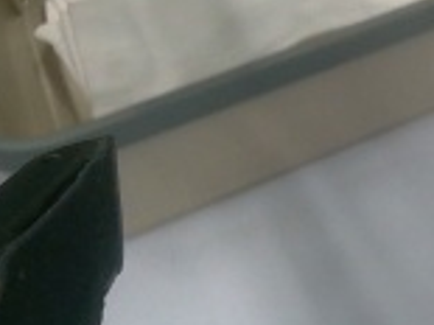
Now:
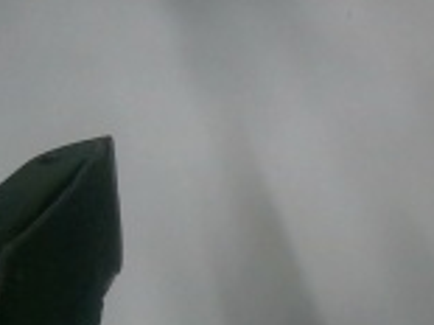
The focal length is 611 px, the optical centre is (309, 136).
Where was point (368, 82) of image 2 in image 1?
out of view
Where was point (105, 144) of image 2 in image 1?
on the gripper
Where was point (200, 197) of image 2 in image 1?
out of view
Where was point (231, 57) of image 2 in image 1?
out of view
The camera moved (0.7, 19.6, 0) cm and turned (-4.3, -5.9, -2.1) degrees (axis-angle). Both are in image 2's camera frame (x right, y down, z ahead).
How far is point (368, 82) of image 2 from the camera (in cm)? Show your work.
Same point in image 1: out of view, so can't triangulate
Estimated depth ~ 17.3 cm
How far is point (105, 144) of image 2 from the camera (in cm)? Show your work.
Same point in image 1: it moves with the camera, so can't triangulate
Estimated depth ~ 8.9 cm
